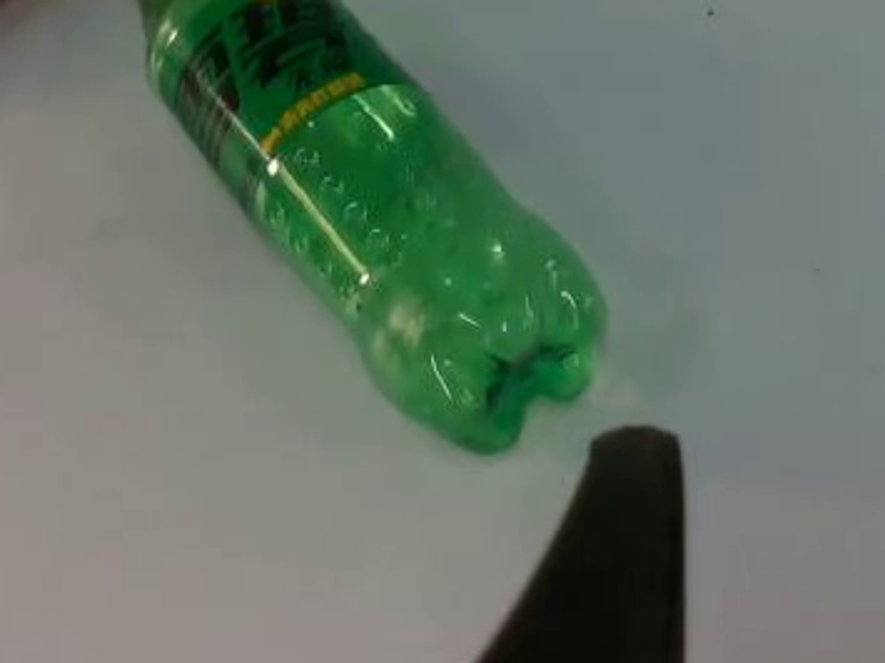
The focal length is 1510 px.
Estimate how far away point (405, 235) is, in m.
0.421
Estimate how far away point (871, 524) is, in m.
0.409
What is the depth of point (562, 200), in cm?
48.2
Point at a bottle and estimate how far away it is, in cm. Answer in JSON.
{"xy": [472, 310], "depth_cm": 40.7}
